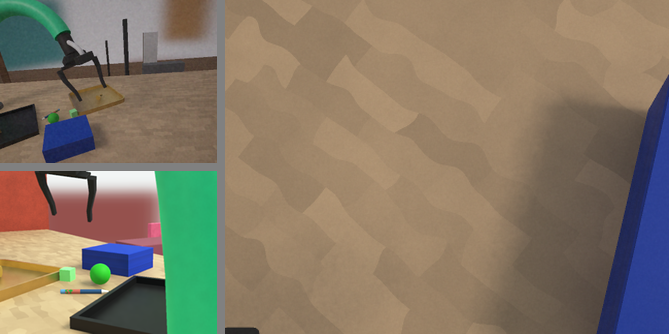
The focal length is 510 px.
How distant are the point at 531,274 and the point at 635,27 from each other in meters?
0.124

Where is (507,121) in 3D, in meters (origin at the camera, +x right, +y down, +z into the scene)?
(0.028, -0.021, 0.237)

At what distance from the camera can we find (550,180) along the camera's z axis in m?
0.227

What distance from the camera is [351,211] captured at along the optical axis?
243 mm

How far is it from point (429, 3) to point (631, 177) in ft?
0.430

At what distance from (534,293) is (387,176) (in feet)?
0.285

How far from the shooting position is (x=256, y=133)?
0.860 feet

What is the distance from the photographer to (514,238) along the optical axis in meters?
0.225

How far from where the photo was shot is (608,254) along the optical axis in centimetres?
21.6

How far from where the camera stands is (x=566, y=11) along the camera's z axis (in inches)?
9.57

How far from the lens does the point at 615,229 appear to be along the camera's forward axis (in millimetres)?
217

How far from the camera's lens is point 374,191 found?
0.243 metres

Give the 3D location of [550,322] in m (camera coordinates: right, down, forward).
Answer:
(0.044, 0.066, 0.214)

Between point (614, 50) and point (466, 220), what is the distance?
0.343ft

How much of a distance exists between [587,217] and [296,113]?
0.152 meters

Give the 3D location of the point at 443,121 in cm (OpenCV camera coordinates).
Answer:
(-0.1, -2.2, 24.3)

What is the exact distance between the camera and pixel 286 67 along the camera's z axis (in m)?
0.267
